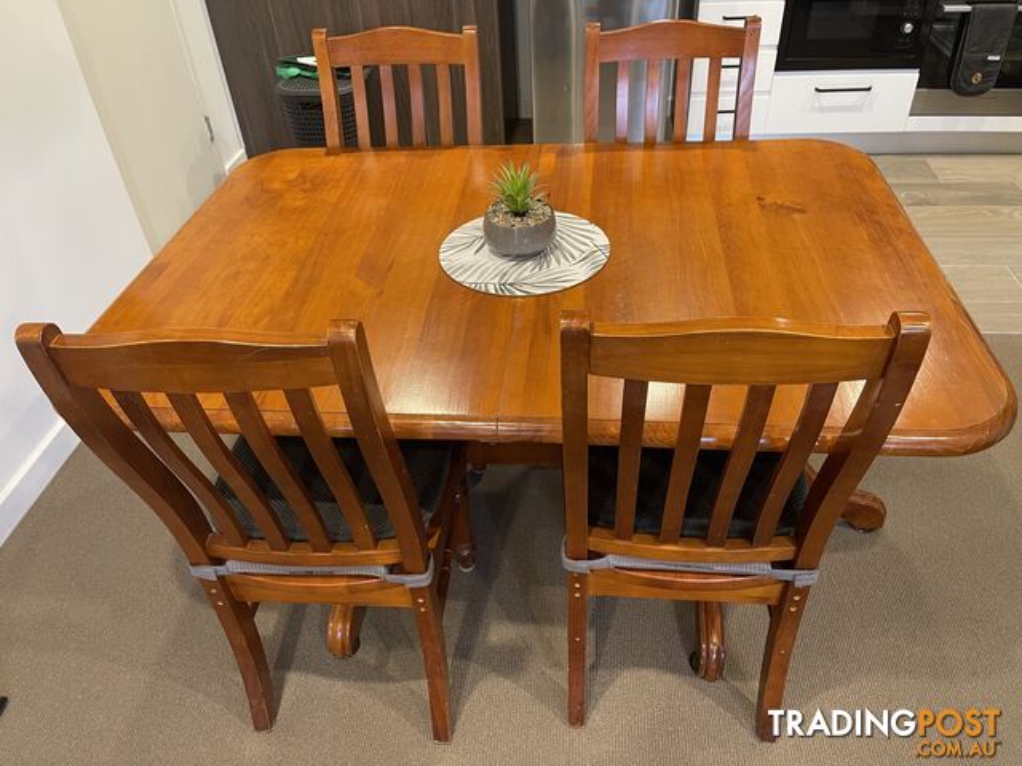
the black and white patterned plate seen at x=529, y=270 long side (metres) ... 0.31
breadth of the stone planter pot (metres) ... 0.14
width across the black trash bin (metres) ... 0.31
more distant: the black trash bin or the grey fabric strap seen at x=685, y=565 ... black trash bin
